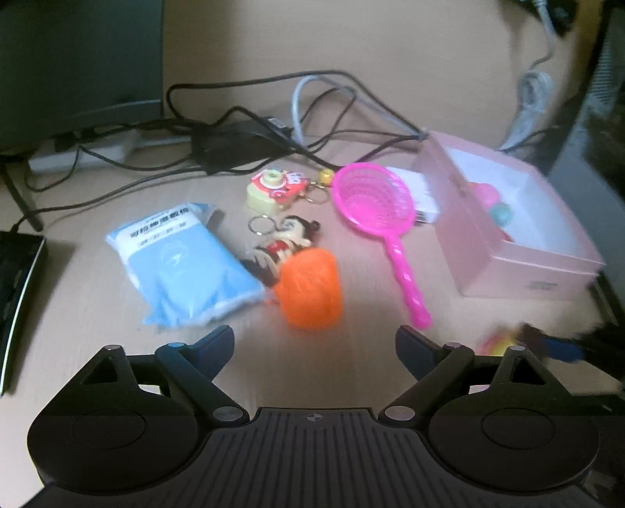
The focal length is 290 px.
Q: Compare pixel <227, 57> with pixel <110, 98>: which one is closer to the camera? Answer in a sentence.
A: Pixel <110, 98> is closer to the camera.
Q: Pixel <470, 47> is how far from the camera? Answer in a sentence.
A: The depth is 282 millimeters.
Q: Which is the more faraway one, pixel <427, 267> or pixel <227, 127>? Tell me briefly.
A: Farther: pixel <227, 127>
Q: Can you tell how far pixel <375, 295> is from the camera? Answer in a sentence.
A: The depth is 228 millimeters.
Q: What's the distance to pixel <308, 183> from the camera position? Tell me briefly.
A: Close to 303 millimeters.
Q: How far apart are pixel <427, 267> and pixel <308, 183> in real space, point to point? Tell me briefly.
A: Best guess: 149 millimeters.
